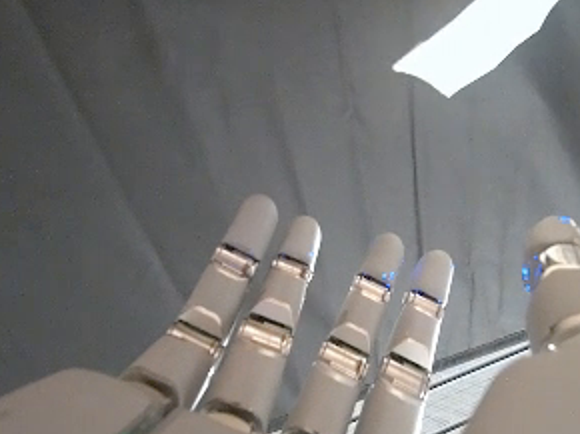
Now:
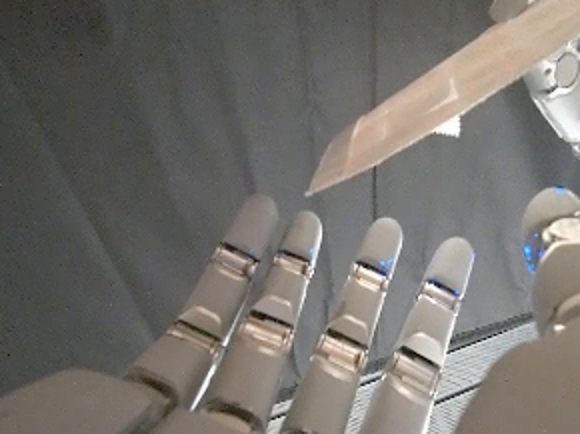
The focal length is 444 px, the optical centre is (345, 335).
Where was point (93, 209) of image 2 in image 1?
[138, 194]
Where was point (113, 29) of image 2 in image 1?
[154, 12]
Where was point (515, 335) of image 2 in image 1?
hidden
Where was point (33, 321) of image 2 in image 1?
[84, 307]
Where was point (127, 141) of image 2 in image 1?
[169, 125]
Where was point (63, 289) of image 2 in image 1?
[111, 275]
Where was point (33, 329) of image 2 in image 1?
[84, 315]
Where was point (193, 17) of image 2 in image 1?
out of view
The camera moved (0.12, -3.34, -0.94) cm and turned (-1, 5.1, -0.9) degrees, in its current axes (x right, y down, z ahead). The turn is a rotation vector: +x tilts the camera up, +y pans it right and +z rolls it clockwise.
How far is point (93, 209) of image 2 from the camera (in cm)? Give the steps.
Same point in image 1: (138, 194)
Lens distortion: small, but non-square pixels can throw off triangulation
Depth: about 50.6 cm
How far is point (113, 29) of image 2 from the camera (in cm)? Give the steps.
Same point in image 1: (154, 12)
Lens distortion: small, but non-square pixels can throw off triangulation
Depth: about 41.5 cm
